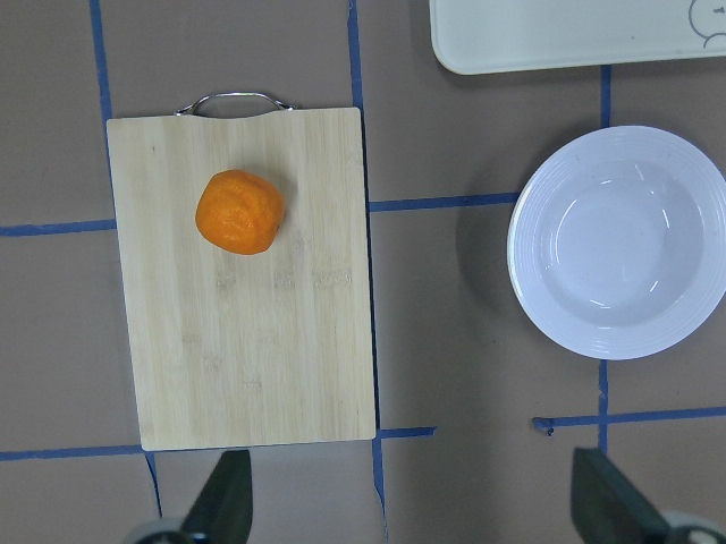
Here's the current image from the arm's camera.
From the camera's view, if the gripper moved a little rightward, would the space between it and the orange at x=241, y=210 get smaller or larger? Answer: larger
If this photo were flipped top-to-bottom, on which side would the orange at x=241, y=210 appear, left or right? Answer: left
